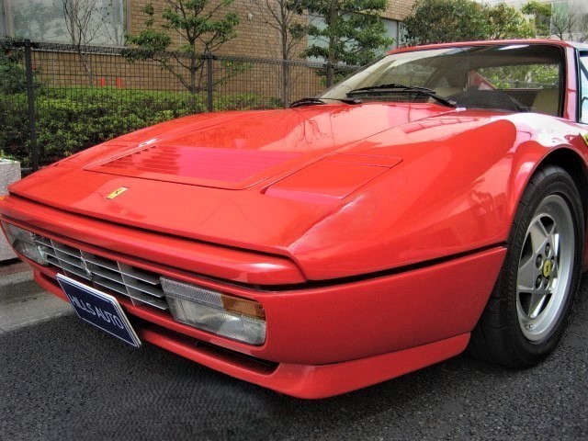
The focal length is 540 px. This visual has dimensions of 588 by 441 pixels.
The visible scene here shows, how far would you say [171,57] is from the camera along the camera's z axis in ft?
20.5

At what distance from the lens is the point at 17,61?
4984mm

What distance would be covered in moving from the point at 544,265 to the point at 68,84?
4808 mm

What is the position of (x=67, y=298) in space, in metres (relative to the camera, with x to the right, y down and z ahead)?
(-0.86, 0.30, 2.05)

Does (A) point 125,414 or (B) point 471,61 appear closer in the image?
(A) point 125,414

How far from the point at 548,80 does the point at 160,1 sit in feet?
24.1

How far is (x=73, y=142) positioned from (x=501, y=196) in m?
4.75

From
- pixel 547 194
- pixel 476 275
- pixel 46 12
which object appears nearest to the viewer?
pixel 476 275

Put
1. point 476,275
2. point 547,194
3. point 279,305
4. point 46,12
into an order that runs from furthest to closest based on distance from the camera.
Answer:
point 46,12, point 547,194, point 476,275, point 279,305

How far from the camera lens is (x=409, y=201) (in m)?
1.57

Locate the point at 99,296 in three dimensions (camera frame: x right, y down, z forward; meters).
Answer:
(-0.64, 0.25, 1.76)

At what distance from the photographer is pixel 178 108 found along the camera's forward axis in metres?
6.30

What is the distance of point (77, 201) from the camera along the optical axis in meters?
1.93

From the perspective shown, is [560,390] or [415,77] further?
[415,77]

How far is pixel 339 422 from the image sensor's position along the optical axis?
1.79 m

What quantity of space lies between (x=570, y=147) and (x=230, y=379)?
1634 millimetres

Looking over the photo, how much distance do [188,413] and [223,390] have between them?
18cm

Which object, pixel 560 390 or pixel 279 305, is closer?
pixel 279 305

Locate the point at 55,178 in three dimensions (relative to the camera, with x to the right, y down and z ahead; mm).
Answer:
(-990, -174, 2227)

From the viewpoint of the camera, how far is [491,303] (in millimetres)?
1852

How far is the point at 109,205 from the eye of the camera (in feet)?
6.00

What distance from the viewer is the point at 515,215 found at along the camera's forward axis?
1834mm

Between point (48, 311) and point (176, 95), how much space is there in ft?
12.9
